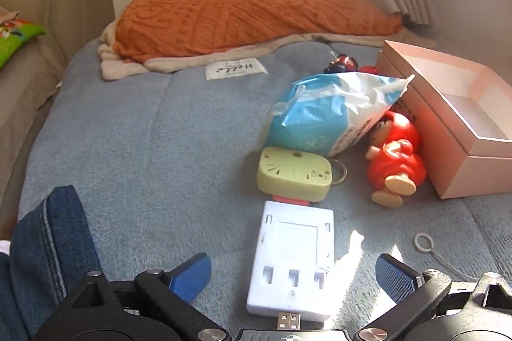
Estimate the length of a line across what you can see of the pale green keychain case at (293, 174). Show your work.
Real span ≈ 5.3 cm
Endpoints: (257, 168), (331, 182)
Apparent span = √((331 − 257)² + (182 − 168)²) = 75 px
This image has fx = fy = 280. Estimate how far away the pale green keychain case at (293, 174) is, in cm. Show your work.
Distance from the camera = focal length × real span ÷ apparent span = 280 × 5.3 ÷ 75 = 19.8 cm
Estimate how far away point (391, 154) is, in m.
0.199
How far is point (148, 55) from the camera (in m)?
0.370
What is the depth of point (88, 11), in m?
0.624
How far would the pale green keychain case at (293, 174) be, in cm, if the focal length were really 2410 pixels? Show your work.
Distance from the camera = focal length × real span ÷ apparent span = 2410 × 5.3 ÷ 75 = 170.3 cm
